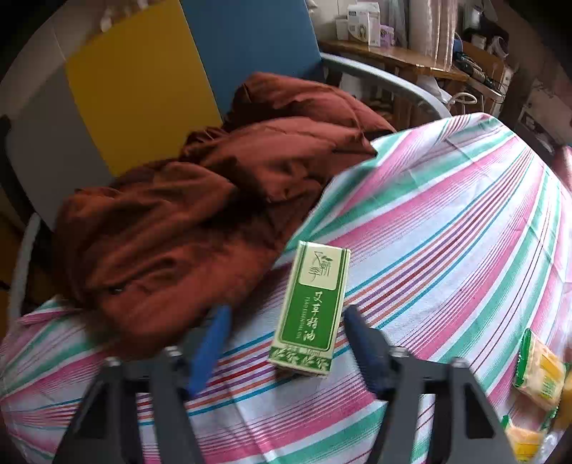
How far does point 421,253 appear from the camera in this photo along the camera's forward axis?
5.72 inches

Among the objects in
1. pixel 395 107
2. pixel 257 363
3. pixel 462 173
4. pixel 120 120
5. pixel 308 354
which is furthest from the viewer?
pixel 395 107

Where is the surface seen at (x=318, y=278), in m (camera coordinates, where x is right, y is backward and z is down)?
(0.018, -0.115, 0.015)

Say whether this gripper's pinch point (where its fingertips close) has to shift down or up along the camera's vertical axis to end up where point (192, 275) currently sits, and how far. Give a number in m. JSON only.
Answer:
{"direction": "up", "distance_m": 0.019}

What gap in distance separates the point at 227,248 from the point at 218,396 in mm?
98

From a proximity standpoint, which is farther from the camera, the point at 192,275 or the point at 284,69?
the point at 284,69

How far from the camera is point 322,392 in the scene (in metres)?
0.109

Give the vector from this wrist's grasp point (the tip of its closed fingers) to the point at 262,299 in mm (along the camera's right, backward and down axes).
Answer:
(-14, -11, -3)

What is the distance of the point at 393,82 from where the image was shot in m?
0.368

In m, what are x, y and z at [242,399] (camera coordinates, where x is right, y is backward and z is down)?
(-0.025, -0.110, 0.091)

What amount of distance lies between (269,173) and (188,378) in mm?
124

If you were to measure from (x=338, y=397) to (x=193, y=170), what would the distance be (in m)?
0.181

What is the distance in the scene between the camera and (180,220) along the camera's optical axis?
0.418 feet

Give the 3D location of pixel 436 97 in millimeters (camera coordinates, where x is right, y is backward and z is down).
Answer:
(582, -533, -586)

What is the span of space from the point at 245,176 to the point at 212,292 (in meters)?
0.078

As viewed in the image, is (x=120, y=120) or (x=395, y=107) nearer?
(x=120, y=120)

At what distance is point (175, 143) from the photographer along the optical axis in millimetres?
530

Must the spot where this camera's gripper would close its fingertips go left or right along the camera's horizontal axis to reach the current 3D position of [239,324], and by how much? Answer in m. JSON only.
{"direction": "left", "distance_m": 0.029}

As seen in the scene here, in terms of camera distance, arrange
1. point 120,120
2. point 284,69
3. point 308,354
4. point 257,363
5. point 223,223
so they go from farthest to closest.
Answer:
point 284,69, point 120,120, point 223,223, point 257,363, point 308,354

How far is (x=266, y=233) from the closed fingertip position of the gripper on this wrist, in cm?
5.0

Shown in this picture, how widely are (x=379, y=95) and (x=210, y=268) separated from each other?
1.492m

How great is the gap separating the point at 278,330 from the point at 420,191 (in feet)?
0.580

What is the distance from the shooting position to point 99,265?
0.102 metres

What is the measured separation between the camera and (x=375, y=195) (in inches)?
6.90

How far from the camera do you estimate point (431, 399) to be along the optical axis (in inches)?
3.70

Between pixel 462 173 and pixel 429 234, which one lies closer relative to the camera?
pixel 429 234

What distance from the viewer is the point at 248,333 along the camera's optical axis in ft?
0.432
